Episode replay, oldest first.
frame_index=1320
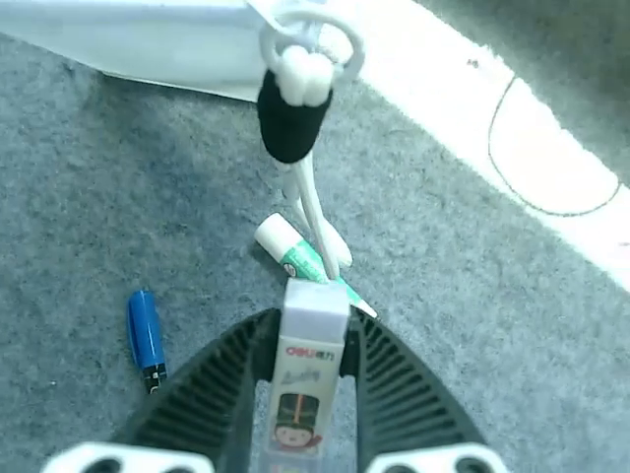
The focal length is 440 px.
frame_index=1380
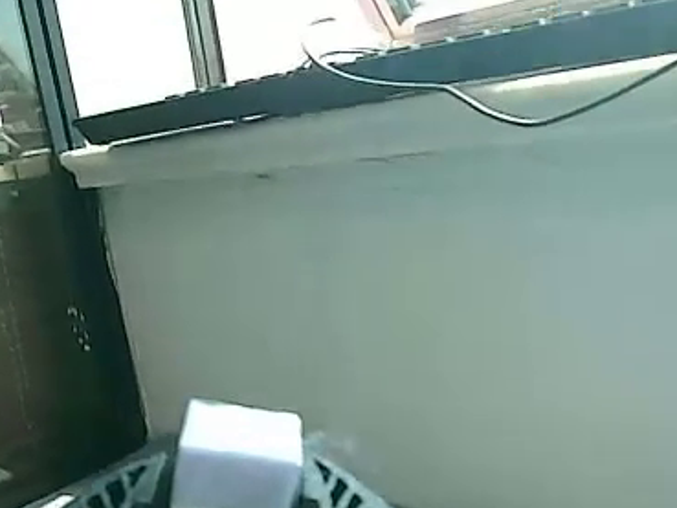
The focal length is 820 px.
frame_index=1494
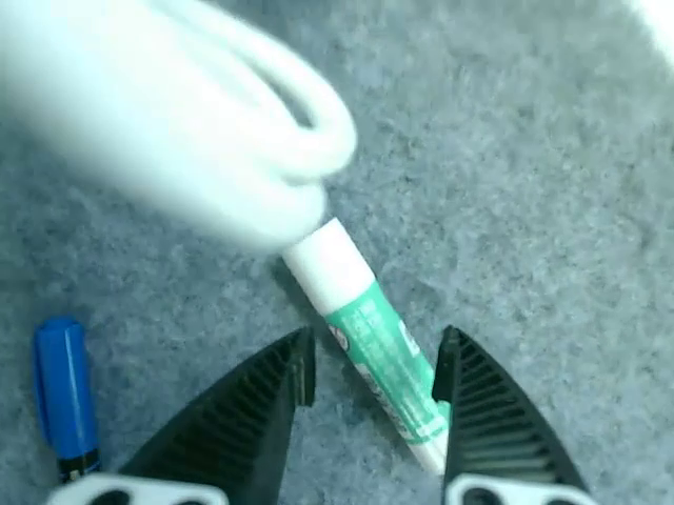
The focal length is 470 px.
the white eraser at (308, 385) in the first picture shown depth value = 0.115 m
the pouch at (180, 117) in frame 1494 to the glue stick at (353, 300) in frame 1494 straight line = 0.072 m
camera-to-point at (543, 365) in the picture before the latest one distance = 0.472 m
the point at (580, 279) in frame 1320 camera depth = 0.274 m
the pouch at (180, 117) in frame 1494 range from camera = 0.136 m
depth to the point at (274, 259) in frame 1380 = 0.584 m
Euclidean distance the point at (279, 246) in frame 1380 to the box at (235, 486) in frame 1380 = 0.470 m
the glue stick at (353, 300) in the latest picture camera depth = 0.135 m
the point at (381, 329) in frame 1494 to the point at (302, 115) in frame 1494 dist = 0.069 m
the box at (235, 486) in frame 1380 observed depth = 0.108 m
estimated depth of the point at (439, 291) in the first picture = 0.265 m
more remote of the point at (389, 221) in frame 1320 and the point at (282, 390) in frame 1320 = the point at (389, 221) in frame 1320
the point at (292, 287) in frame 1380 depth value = 0.579 m
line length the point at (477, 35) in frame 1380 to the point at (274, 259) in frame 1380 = 0.230 m
